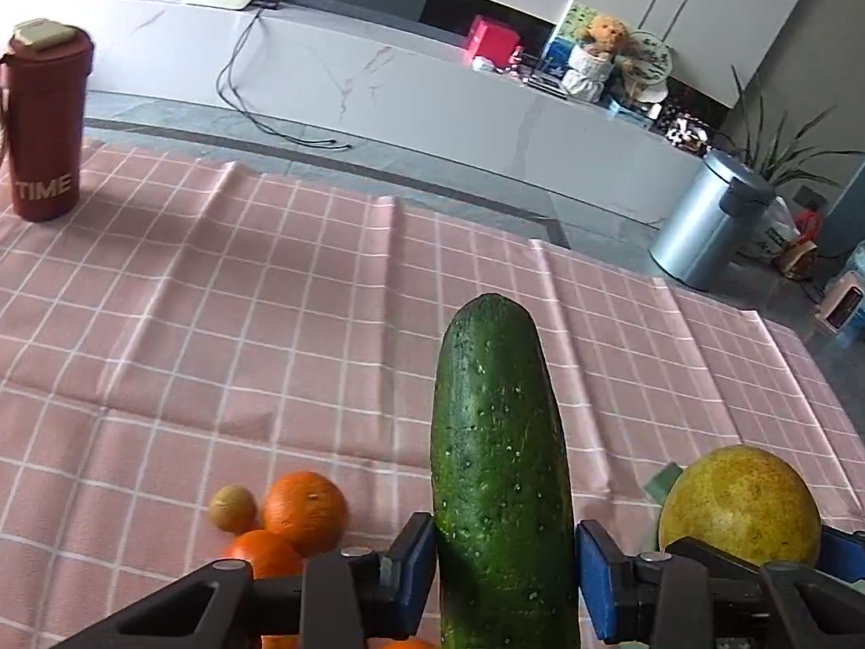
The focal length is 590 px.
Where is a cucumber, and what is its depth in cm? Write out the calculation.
Position in the image: (501, 487)
Opposite edges: (432, 497), (571, 490)
Size in pixels = √((571 − 432)² + (497 − 490)²) = 139 px
True size ≈ 3.4 cm
Distance from the camera = focal length × true size / size in pixels = 590 × 3.4 / 139 = 14.4 cm
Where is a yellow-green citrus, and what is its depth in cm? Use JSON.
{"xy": [741, 507], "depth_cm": 17.5}
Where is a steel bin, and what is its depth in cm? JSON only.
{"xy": [712, 221], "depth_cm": 160.7}
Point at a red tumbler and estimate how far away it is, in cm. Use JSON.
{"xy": [45, 123], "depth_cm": 31.0}
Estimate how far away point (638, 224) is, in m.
1.954
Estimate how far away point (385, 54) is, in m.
1.413
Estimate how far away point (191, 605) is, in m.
0.077
